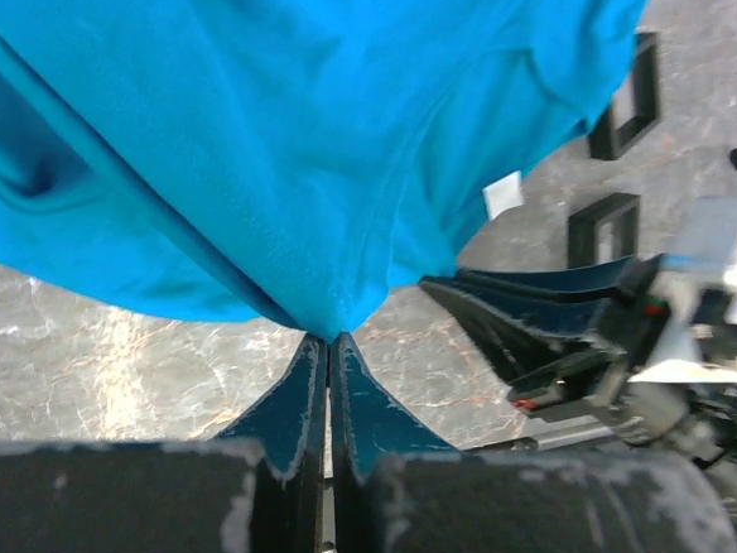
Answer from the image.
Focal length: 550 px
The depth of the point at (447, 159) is 32 centimeters.
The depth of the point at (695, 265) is 20 centimeters.
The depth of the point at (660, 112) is 43 centimeters.
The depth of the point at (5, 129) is 18 centimeters.
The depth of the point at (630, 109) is 43 centimeters.
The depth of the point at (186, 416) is 26 centimeters.
